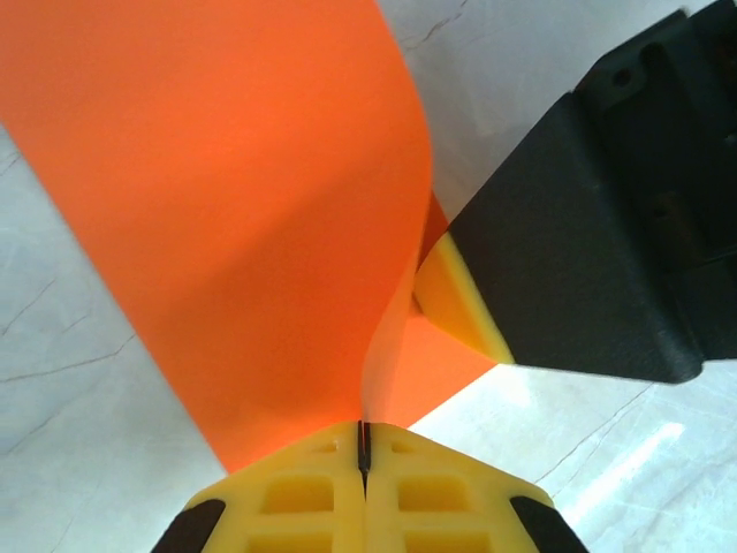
How much more distant from the viewpoint is the spot at pixel (x=408, y=297) than the spot at pixel (x=24, y=251) (centimetres)?
=> 3.0 centimetres
Please report the distance between the lens and the spot at pixel (x=572, y=480). Report lengths in centimetres.
=> 16.0 centimetres
Depth to the spot at pixel (x=92, y=318), please. Report lengths in centimetres.
=> 11.6 centimetres
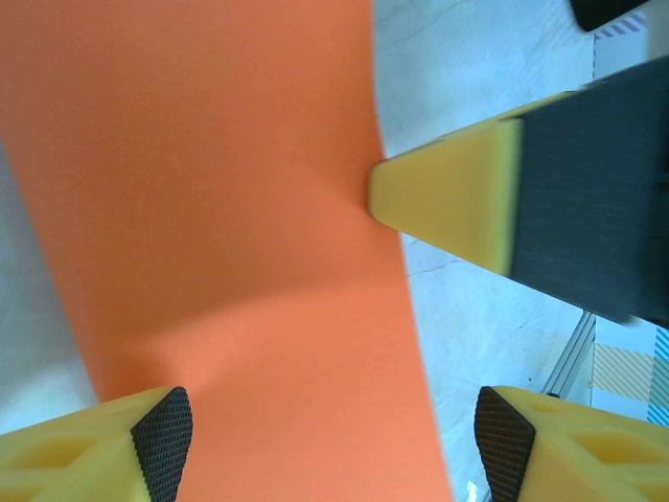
How much more distant from the viewpoint is the spot at pixel (x=549, y=341) than the spot at pixel (x=174, y=224) (centimetres)?
=> 32.4 centimetres
Please report the distance between the lens and the spot at pixel (x=179, y=380). Report lengths in centimetres.
=> 12.4 centimetres
Depth to the spot at pixel (x=106, y=31), please. Report lengths in centimetres.
=> 10.2 centimetres
